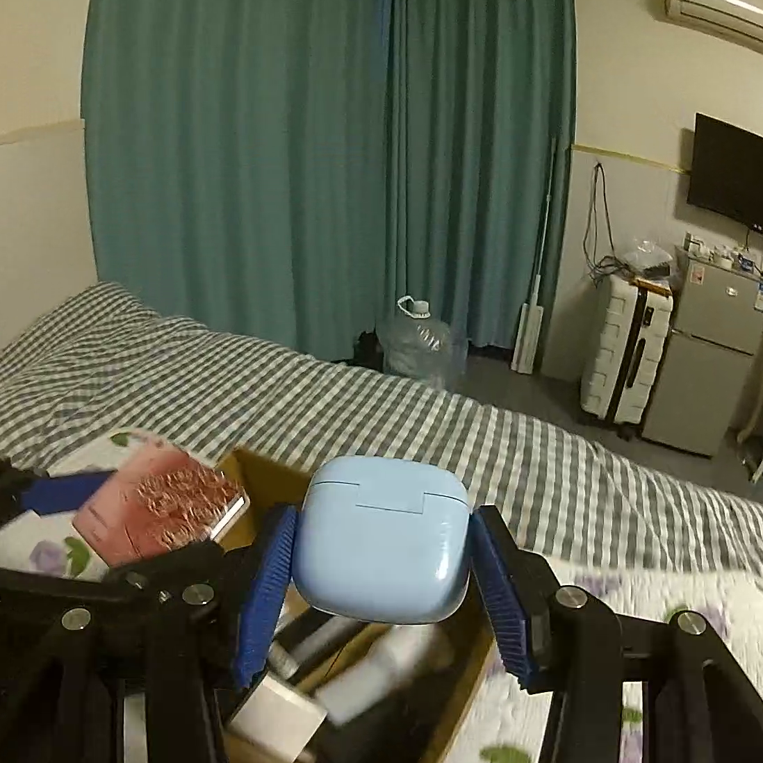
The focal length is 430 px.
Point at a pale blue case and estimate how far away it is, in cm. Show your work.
Location: (382, 540)
Opposite edges: (294, 531), (469, 549)
Apparent span = sqrt((469 - 294)**2 + (549 - 531)**2) = 176 px
Real span ~ 4.5 cm
Distance from the camera = focal length * real span / apparent span = 430 * 4.5 / 176 = 11.0 cm
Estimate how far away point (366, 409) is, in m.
0.501
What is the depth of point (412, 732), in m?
0.214
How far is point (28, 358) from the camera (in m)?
0.647
